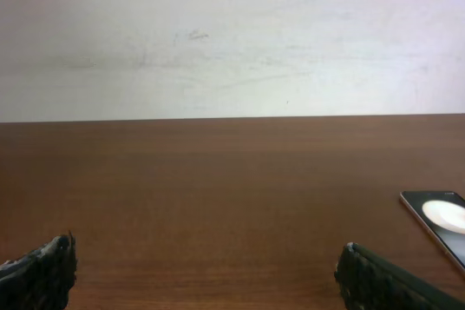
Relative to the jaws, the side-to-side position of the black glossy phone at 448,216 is 28.2 cm right.
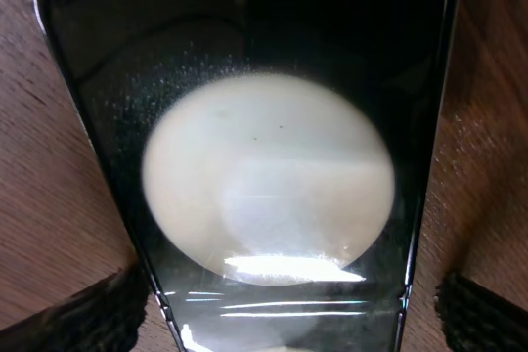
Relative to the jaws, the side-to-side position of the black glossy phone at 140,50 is 3.0 cm left.
